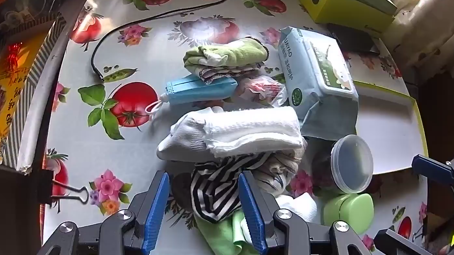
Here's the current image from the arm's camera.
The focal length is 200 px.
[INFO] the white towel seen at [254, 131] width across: 4.4 cm
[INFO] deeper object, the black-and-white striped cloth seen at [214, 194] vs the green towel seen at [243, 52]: The green towel
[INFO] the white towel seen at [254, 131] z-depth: 19.0 cm
